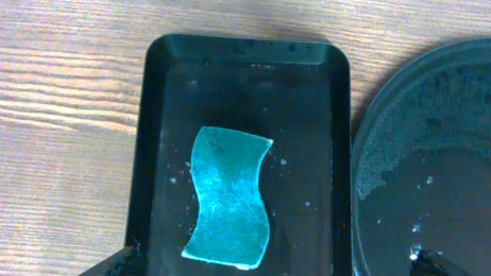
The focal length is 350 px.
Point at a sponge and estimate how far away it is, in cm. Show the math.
Pixel: (229, 197)
Endpoints: (224, 265), (236, 129)
Apparent size = √((236 - 224)² + (265 - 129)²) = 137 px
True size ≈ 11.5 cm
Distance = focal length × true size / apparent size = 350 × 11.5 / 137 = 29.4 cm
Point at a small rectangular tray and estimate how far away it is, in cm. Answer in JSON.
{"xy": [244, 70], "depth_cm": 35.3}
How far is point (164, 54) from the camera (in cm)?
32.8
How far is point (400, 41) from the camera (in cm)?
37.9
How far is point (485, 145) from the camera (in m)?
0.357
